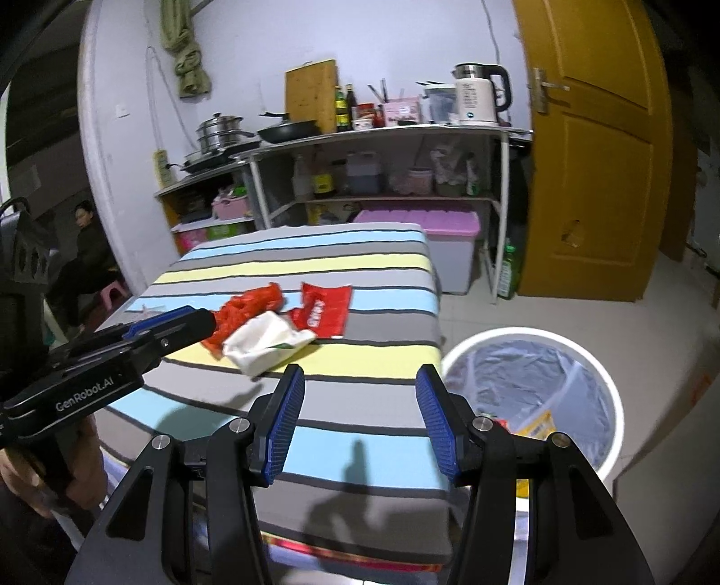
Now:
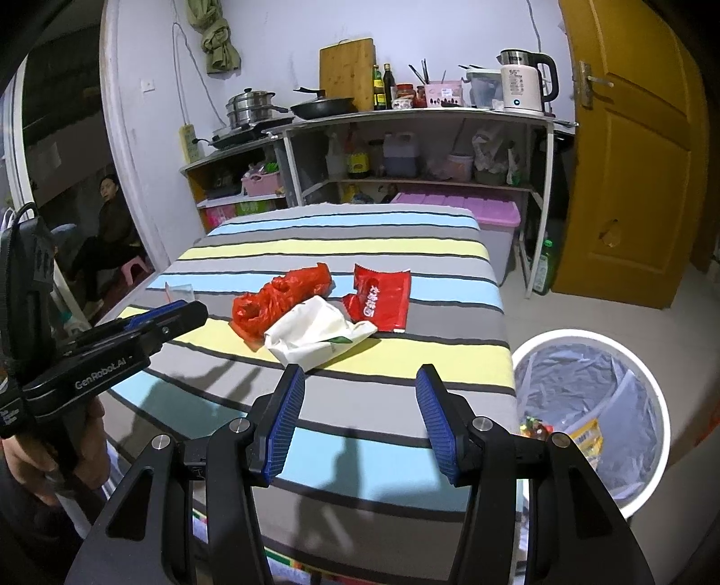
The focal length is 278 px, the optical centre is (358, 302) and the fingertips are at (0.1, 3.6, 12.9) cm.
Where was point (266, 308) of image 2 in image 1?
[226, 323]
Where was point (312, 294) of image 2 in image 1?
[264, 310]
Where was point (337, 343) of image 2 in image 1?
[281, 348]
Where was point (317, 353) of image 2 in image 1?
[265, 358]
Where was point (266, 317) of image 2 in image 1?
[226, 330]
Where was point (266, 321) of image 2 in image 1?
[225, 333]
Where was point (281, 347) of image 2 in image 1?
[235, 353]
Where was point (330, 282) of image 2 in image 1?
[282, 299]
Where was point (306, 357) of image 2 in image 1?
[257, 362]
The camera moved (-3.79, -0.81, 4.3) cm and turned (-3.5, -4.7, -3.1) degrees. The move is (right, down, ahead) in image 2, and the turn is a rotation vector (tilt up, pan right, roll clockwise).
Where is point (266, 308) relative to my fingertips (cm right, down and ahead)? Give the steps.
Same point in image 1: (226, 323)
Lens distortion: too large to triangulate
Depth by eye ≈ 25.8 cm
Right of the camera ≈ -8.9 cm
Down from the camera ≈ 0.6 cm
From the fingertips = (right, down, depth) - fingertips = (-8.9, 0.6, 25.8) - (0.1, 3.6, 12.9) = (-9.0, -3.0, 12.9) cm
If I closed now, would that point be between the fingertips? no
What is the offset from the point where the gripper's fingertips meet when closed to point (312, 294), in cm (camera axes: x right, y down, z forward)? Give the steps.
Same point in image 1: (264, 310)
Lens distortion: too large to triangulate
Depth by eye ≈ 30.2 cm
Right of the camera = (x - centre x) · depth / focal length = (312 - 358) · 30.2 / 278 = -5.0 cm
Down from the camera = (y - centre y) · depth / focal length = (294 - 302) · 30.2 / 278 = -0.9 cm
From the fingertips = (right, down, depth) - fingertips = (-5.0, -0.9, 30.2) - (0.1, 3.6, 12.9) = (-5.1, -4.5, 17.3) cm
If I closed now, would that point be between the fingertips? no
